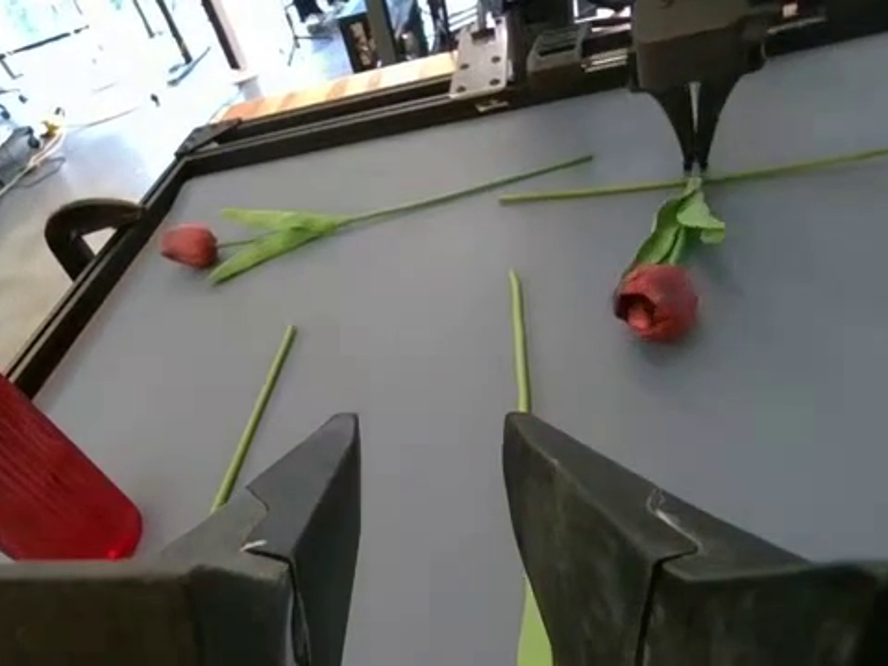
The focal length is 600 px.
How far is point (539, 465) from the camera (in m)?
0.09
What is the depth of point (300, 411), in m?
0.33
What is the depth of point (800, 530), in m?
0.21
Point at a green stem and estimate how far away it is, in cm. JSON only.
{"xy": [289, 332], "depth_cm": 38.1}
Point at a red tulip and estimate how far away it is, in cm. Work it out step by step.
Location: (655, 304)
Opposite edges: (615, 303), (696, 303)
Apparent size = 696 − 615 = 81 px
True size ≈ 3.8 cm
Distance from the camera = focal length × true size / apparent size = 600 × 3.8 / 81 = 28.1 cm
